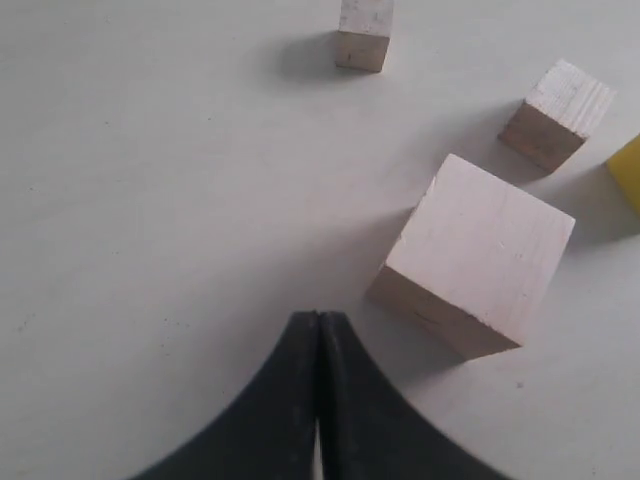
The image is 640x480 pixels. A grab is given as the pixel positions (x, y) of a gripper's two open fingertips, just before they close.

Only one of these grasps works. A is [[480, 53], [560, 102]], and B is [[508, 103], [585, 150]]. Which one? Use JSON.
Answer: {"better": "B", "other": "finger_hits_object"}

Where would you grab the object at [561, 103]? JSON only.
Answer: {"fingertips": [[509, 94], [593, 149]]}

